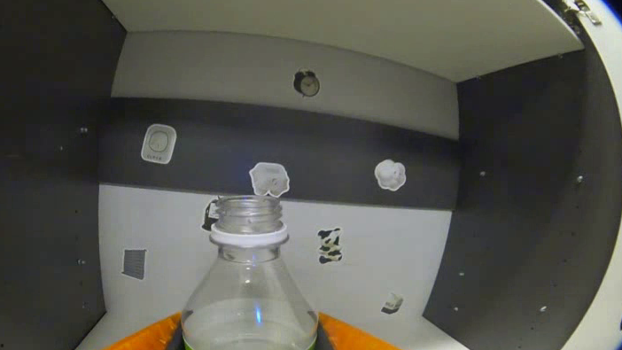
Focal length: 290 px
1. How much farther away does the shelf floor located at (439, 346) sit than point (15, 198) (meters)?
0.184
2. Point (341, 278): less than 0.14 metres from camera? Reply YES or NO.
NO
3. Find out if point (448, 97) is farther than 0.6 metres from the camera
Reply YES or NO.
NO
